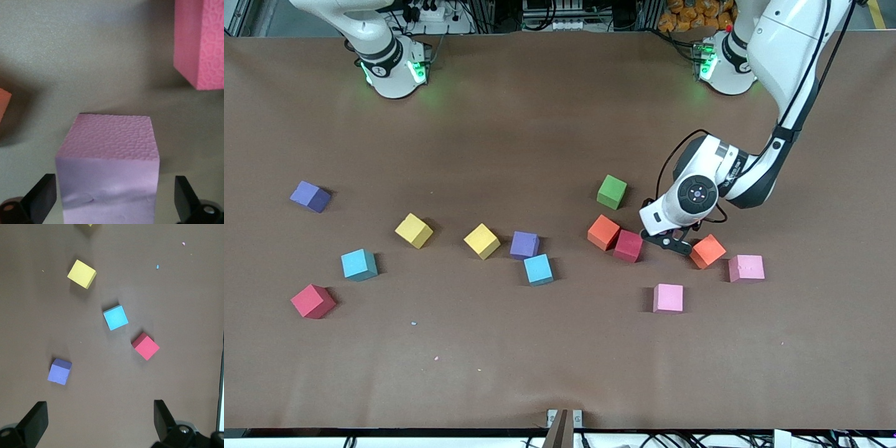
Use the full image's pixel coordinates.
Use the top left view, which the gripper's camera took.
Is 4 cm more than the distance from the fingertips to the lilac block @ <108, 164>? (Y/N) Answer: N.
